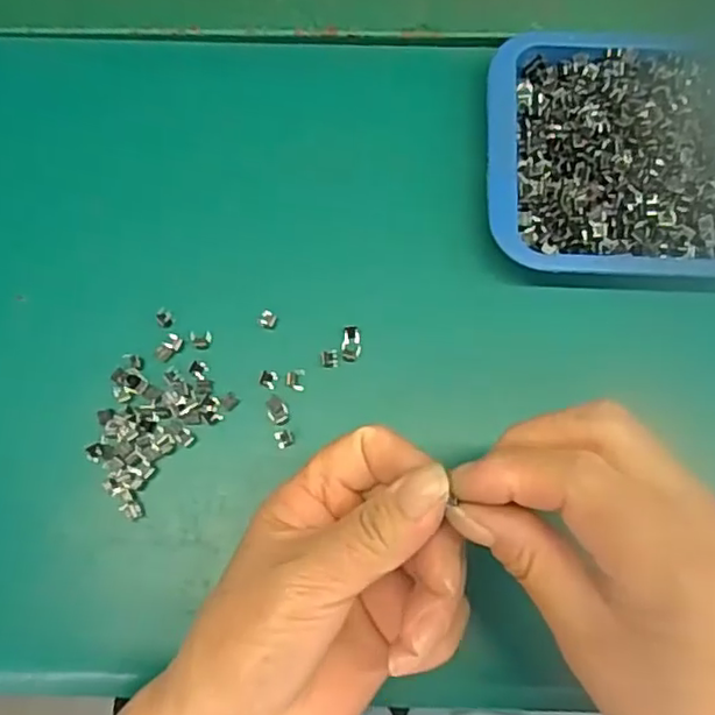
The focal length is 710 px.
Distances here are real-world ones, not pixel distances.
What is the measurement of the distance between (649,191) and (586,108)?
0.048m

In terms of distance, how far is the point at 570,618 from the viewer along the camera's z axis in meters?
0.209

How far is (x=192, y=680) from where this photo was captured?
0.221m

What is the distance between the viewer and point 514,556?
21.4 centimetres

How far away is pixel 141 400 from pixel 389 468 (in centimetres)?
12.6

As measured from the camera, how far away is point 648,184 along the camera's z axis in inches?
11.78

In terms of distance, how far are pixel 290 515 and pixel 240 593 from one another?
3.1cm

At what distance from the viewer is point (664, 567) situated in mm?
186

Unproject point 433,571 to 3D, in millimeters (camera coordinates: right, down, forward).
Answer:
(24, 67, 223)

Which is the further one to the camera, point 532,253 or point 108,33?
point 108,33

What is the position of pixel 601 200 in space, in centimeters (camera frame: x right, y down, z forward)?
(10.3, -6.6, 30.0)

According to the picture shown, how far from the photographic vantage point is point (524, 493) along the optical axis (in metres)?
0.204

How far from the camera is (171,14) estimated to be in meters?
0.356

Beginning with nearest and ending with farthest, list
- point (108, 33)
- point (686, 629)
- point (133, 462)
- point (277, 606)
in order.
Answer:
point (686, 629) < point (277, 606) < point (133, 462) < point (108, 33)

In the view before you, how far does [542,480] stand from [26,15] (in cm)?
33.6

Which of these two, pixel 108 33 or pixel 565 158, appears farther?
pixel 108 33

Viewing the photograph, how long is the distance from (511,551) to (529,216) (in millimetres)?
157

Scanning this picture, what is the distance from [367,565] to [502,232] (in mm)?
158

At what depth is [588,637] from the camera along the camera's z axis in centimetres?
20.7

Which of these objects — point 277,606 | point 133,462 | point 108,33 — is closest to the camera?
point 277,606

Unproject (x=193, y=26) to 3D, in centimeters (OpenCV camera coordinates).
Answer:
(-8.2, -16.5, 35.4)

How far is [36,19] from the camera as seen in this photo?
1.160 feet

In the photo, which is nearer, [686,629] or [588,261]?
[686,629]
